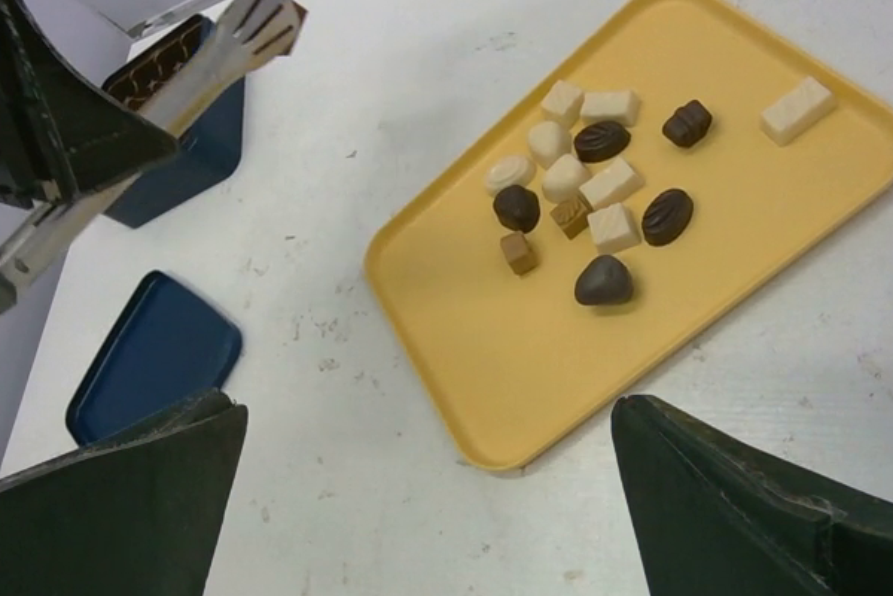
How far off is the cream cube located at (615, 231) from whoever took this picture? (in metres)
0.394

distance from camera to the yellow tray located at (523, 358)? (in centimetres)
41.6

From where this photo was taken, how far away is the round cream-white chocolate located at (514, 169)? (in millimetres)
454

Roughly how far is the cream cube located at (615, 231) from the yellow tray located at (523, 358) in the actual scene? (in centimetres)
9.7

